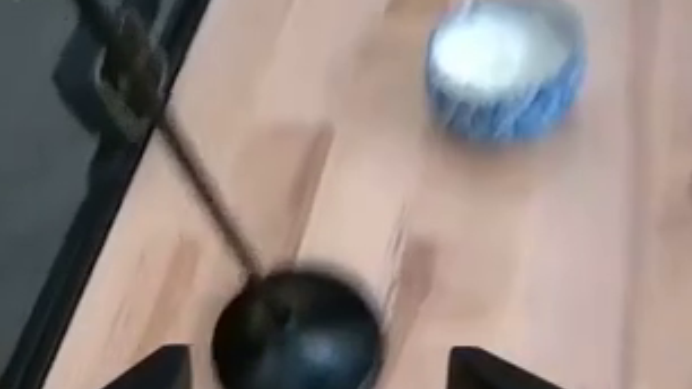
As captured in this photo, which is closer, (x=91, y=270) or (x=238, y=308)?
(x=238, y=308)

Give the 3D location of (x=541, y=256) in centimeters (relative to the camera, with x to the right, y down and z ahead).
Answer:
(7.4, 2.4, 29.0)

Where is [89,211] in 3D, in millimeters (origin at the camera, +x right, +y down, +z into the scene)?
(-124, 8, 344)

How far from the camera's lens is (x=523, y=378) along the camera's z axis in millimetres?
94

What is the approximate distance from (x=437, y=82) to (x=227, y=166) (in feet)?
0.343

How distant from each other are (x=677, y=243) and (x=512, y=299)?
63mm

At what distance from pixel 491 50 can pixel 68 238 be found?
0.208m

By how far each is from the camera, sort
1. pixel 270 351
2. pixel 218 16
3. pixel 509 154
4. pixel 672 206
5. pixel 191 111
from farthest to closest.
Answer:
1. pixel 218 16
2. pixel 191 111
3. pixel 509 154
4. pixel 672 206
5. pixel 270 351

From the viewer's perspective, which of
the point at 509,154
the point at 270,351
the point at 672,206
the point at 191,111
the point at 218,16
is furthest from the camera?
the point at 218,16

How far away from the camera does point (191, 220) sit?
0.330 meters

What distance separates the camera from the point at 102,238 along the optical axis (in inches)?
13.16

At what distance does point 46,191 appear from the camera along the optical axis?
360mm

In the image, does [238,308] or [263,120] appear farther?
[263,120]

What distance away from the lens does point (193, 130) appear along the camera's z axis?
361 millimetres

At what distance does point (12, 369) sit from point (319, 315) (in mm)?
148

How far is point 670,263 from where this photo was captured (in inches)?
10.98

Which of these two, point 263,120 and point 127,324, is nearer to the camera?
point 127,324

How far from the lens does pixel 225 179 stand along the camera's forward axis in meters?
0.339

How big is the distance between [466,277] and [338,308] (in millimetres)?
52

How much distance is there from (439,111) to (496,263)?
69mm

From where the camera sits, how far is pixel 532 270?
287mm

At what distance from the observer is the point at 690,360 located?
0.846 ft

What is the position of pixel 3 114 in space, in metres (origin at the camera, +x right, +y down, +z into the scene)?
(-0.847, -0.200, 1.741)
